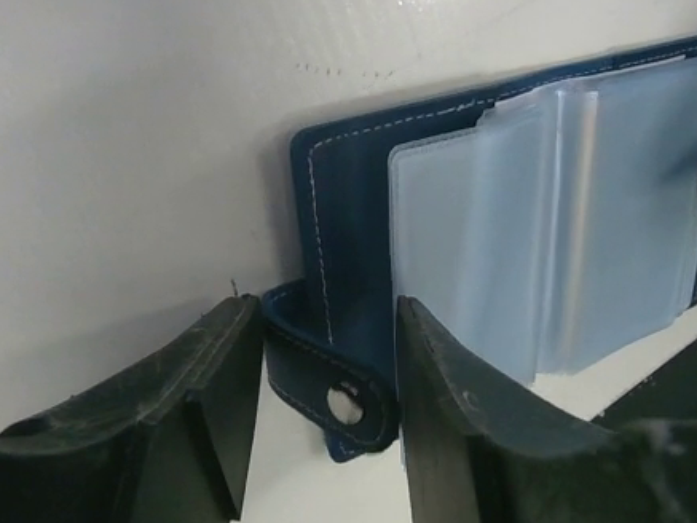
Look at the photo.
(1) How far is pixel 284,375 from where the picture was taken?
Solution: ~144 millimeters
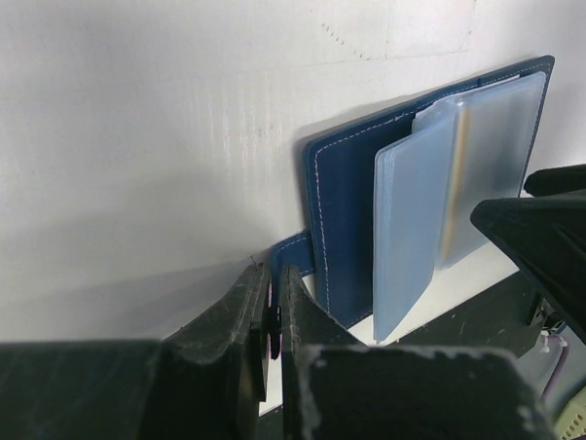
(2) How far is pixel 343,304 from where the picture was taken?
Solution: ~181 millimeters
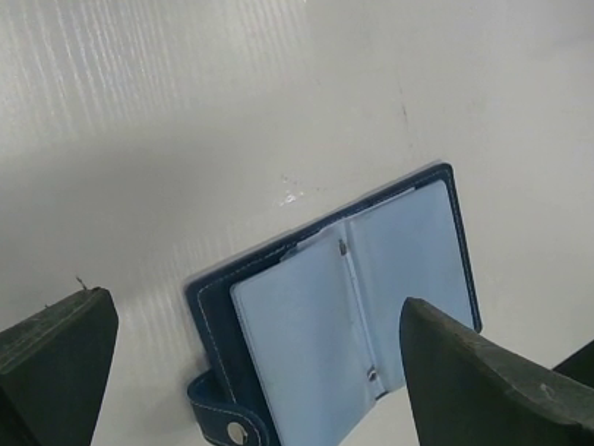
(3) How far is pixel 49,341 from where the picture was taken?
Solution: ~105 millimeters
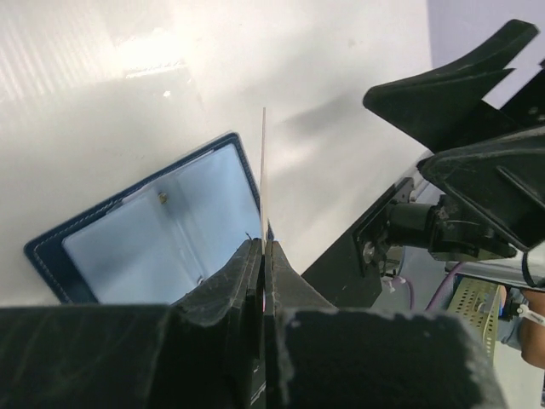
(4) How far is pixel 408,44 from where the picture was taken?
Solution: ~509 millimeters
